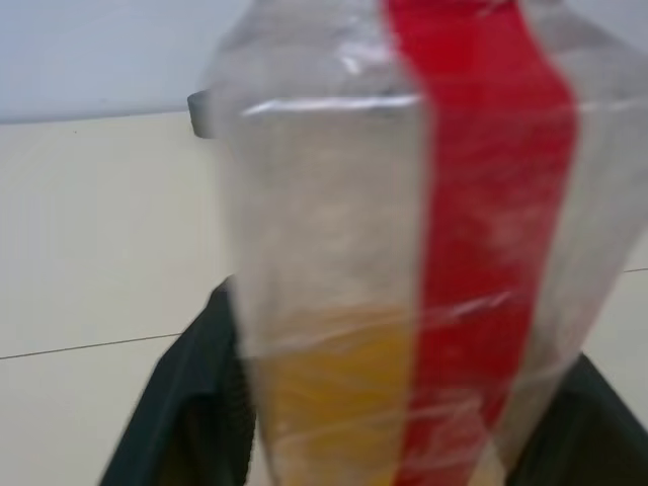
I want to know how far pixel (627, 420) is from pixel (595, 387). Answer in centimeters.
~0.6 centimeters
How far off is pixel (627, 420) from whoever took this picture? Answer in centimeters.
~6.1 centimeters
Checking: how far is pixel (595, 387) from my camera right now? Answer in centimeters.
~6.6 centimeters
